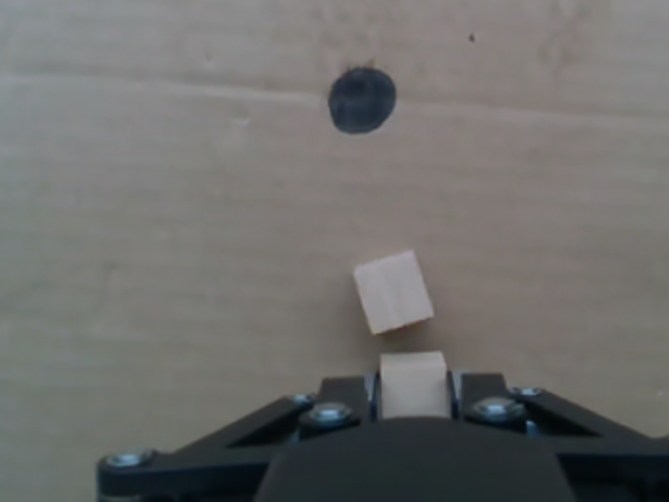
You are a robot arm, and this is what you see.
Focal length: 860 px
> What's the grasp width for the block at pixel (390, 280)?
1.9 cm
